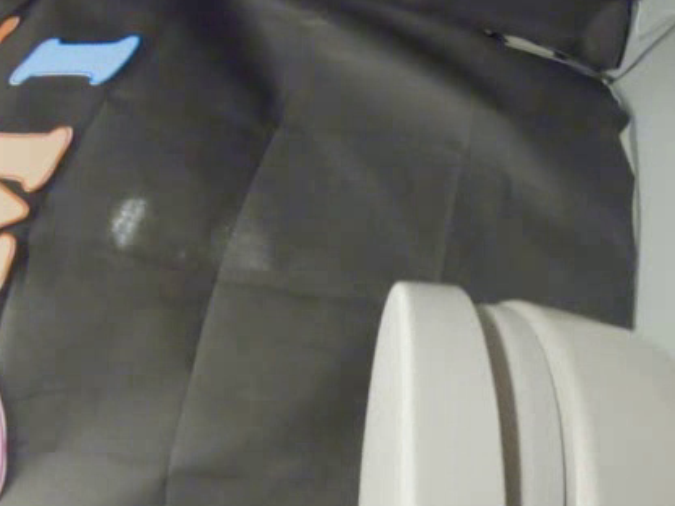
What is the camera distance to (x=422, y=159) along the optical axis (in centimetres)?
92.4

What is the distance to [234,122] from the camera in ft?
3.000

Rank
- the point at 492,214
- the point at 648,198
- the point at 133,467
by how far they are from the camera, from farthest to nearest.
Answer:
the point at 492,214 > the point at 648,198 > the point at 133,467

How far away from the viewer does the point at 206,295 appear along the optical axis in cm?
78.2

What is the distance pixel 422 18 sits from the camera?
1051 mm

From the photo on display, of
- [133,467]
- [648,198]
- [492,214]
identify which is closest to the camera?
[133,467]

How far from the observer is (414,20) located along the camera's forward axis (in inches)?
41.44

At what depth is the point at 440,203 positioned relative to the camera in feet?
2.925

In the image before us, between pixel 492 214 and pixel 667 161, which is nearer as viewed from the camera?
pixel 667 161

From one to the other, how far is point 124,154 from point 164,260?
247mm

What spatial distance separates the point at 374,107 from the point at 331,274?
0.378 metres

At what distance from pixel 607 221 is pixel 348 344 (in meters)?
0.536

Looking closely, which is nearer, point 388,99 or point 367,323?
point 367,323

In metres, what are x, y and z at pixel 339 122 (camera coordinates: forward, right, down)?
(0.939, -0.011, -0.268)

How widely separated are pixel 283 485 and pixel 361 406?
173 mm

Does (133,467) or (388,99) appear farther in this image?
(388,99)

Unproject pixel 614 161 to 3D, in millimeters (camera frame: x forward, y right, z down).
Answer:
(939, 516, -232)

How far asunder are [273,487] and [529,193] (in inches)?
27.54

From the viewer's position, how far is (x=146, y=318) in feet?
2.489

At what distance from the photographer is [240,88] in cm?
94.8

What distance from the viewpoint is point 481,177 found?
92.2cm

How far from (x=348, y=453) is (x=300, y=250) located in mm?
352

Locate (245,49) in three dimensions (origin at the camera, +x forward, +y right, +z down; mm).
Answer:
(988, -219, -469)
